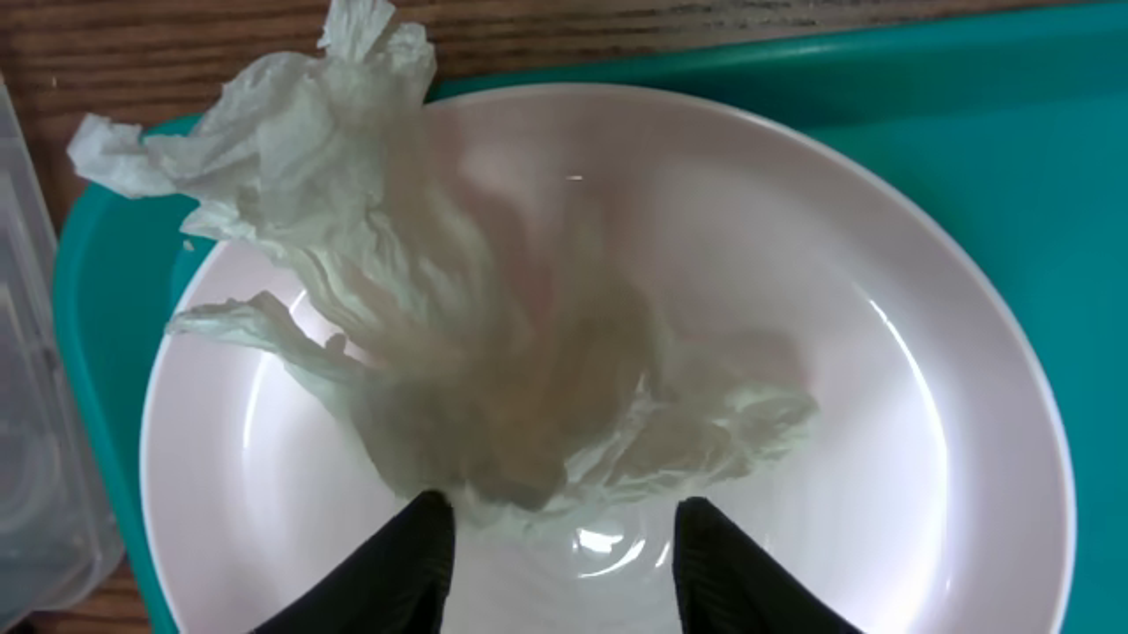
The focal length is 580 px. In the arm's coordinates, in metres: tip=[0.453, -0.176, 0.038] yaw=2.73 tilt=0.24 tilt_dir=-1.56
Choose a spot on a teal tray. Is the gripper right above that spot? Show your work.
Teal tray: pixel (1058, 106)
Going straight down, the gripper lands at: (560, 514)
Error right in the image ≈ 0.089 m
Error up in the image ≈ 0.069 m
Image right, in the arm's axes = (cos(yaw), sin(yaw)) = (cos(2.73), sin(2.73)) = (-0.916, 0.400)
Image up, in the arm's axes = (-sin(yaw), cos(yaw)) = (-0.400, -0.916)
Move = error right × image right + error up × image up = 0.089 × (-0.916, 0.400) + 0.069 × (-0.400, -0.916) = (-0.109, -0.028) m
Goal = tip + move = (0.453, -0.176) + (-0.109, -0.028) = (0.344, -0.204) m
Length of the move = √((-0.109)² + (-0.028)²) = 0.113 m
Lined up (within 0.02 m)? 0.113 ≥ 0.02, so no
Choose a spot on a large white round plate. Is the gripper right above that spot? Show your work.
Large white round plate: pixel (917, 405)
Going straight down, the gripper lands at: (560, 514)
Error right in the image ≈ 0.067 m
Error up in the image ≈ 0.013 m
Image right, in the arm's axes = (cos(yaw), sin(yaw)) = (cos(2.73), sin(2.73)) = (-0.916, 0.400)
Image up, in the arm's axes = (-sin(yaw), cos(yaw)) = (-0.400, -0.916)
Move = error right × image right + error up × image up = 0.067 × (-0.916, 0.400) + 0.013 × (-0.400, -0.916) = (-0.067, 0.015) m
Goal = tip + move = (0.453, -0.176) + (-0.067, 0.015) = (0.386, -0.161) m
Length of the move = √((-0.067)² + 0.015²) = 0.069 m
Lined up (within 0.02 m)? 0.069 ≥ 0.02, so no
